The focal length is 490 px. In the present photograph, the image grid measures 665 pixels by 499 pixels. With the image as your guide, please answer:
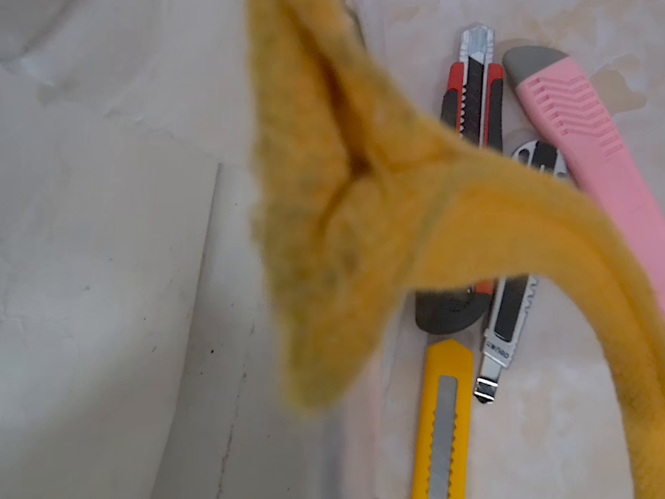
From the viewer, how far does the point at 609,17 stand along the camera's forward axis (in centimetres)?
27.4

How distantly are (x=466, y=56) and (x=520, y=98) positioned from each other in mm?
39

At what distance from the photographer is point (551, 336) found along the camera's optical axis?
0.820ft

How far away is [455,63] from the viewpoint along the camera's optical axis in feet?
0.930

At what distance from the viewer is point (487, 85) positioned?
0.268 metres

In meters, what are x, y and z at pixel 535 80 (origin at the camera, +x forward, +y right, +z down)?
(0.260, 0.111, -0.085)

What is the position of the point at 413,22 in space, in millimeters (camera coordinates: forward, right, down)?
(291, 49, -126)

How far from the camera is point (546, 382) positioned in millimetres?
246

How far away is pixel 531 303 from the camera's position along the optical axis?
0.814 feet

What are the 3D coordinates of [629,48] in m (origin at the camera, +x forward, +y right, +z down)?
(0.270, 0.169, -0.106)

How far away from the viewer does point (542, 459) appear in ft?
0.789

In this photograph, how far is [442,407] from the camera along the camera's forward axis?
24.7 cm

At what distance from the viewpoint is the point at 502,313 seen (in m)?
0.246
